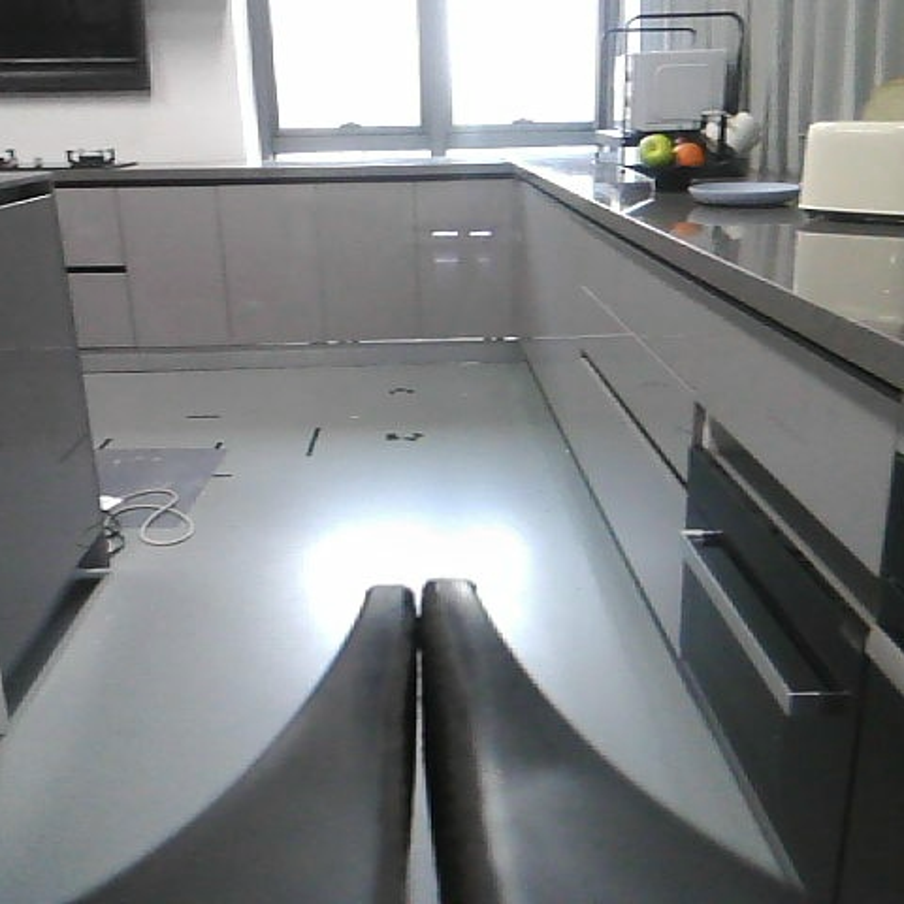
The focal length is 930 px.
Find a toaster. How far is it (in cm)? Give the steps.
Pixel: (886, 170)
Edge pixels: (876, 121), (876, 217)
Span in pixels = 217 - 121 = 96 px
True span ≈ 15.1 cm
Distance = focal length · true span / span in pixels = 930 · 15.1 / 96 = 146.3 cm
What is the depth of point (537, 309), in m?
3.325
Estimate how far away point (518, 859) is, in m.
0.061
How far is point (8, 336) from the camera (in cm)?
172.5
